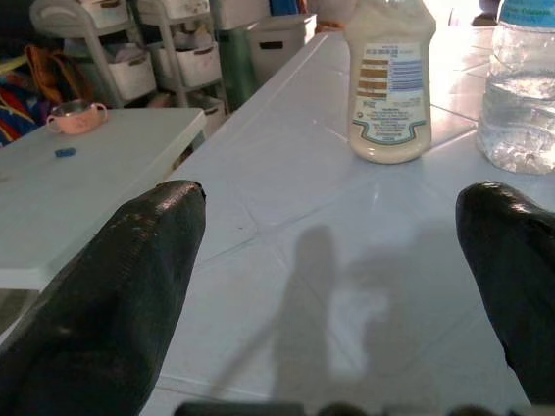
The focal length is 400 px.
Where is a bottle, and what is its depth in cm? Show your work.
Position in the image: (389, 30)
Edges: (350, 54), (428, 54)
Size in pixels = 428 - 350 = 78 px
Real size ≈ 5.0 cm
Distance from the camera = focal length · real size / size in pixels = 400 · 5.0 / 78 = 25.6 cm
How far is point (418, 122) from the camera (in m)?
0.276
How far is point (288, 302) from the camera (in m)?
0.186
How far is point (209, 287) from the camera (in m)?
0.199
